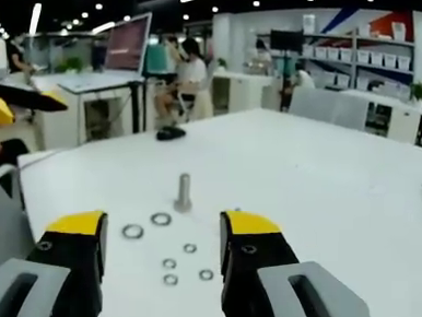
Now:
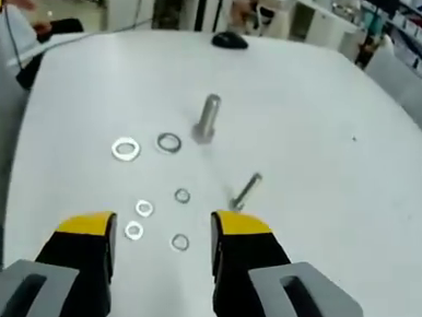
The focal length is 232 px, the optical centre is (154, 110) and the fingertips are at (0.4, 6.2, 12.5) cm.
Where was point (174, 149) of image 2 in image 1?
[166, 222]
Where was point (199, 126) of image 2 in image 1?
[179, 200]
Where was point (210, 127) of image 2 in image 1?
[187, 198]
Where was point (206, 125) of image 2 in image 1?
[184, 198]
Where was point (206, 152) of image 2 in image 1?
[190, 217]
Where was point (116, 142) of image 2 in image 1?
[120, 229]
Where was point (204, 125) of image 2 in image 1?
[183, 198]
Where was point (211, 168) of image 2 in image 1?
[200, 227]
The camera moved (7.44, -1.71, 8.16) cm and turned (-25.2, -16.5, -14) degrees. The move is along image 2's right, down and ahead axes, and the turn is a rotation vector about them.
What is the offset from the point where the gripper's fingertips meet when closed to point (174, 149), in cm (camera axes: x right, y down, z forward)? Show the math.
Match in image 1: (166, 222)
Lens distortion: large, but it has little effect on this depth
Corrected for the turn = (166, 222) rotated by (25.2, 16.5, 14) degrees = (217, 122)
Disparity in x = 217 − 174 = 43 px
Pixels from centre = 217 − 154 = 63 px
Depth = (focal length × move right − pixels from centre × move ahead) / disparity = (232 × 7.44 − 63 × 8.16) / 43 = (1726.08 − 514.08) / 43 = 1212 / 43 = 28.2 cm
Right of the camera = (x − centre x) × depth / focal length = (174 − 154) × 28.2 / 232 = 2.4 cm
Down from the camera = (y − centre y) × depth / focal length = (149 − 110) × 28.2 / 232 = 4.7 cm
From the fingertips = (right, down, depth) − fingertips = (2.4, 4.7, 28.2) − (0.4, 6.2, 12.5) = (2.0, -1.5, 15.7) cm
If I closed now, would that point be between the fingertips? no
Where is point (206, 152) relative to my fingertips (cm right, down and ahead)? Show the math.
Match in image 1: (190, 217)
Lens distortion: large, but it has little effect on this depth
Corrected for the turn = (190, 217) rotated by (25.2, 16.5, 14) degrees = (241, 125)
Disparity in x = 241 − 206 = 35 px
Pixels from centre = 241 − 154 = 87 px
Depth = (focal length × move right − pixels from centre × move ahead) / disparity = (232 × 7.44 − 87 × 8.16) / 35 = (1726.08 − 709.92) / 35 = 1016.16 / 35 = 29.0 cm
Right of the camera ≈ 6.7 cm
Down from the camera ≈ 5.4 cm
From the fingertips = (right, down, depth) − fingertips = (6.7, 5.4, 29.0) − (0.4, 6.2, 12.5) = (6.3, -0.8, 16.5) cm
If I closed now, would that point be between the fingertips? no
